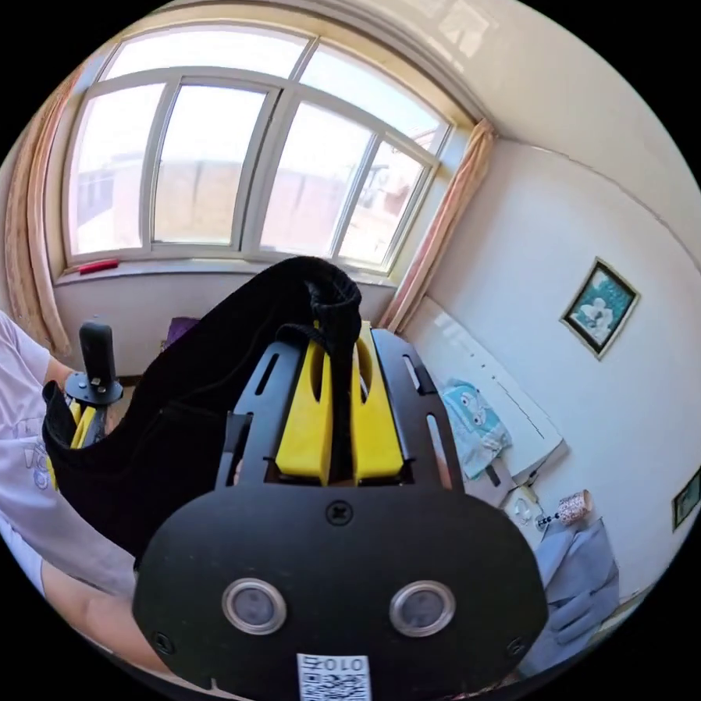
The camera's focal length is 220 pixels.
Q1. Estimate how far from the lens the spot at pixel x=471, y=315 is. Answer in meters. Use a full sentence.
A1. From the viewpoint of this photo, the spot at pixel x=471, y=315 is 1.81 m away.

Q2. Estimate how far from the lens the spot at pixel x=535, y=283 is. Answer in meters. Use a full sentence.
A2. From the viewpoint of this photo, the spot at pixel x=535, y=283 is 1.32 m away.

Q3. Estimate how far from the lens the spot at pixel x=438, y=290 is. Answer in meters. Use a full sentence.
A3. From the viewpoint of this photo, the spot at pixel x=438, y=290 is 2.03 m away.

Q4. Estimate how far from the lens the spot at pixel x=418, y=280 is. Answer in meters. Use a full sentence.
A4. From the viewpoint of this photo, the spot at pixel x=418, y=280 is 1.89 m away.

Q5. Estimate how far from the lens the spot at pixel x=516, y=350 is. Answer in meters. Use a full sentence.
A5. From the viewpoint of this photo, the spot at pixel x=516, y=350 is 1.51 m away.

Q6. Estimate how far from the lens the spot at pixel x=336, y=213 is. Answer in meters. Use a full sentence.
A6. From the viewpoint of this photo, the spot at pixel x=336, y=213 is 1.54 m away.

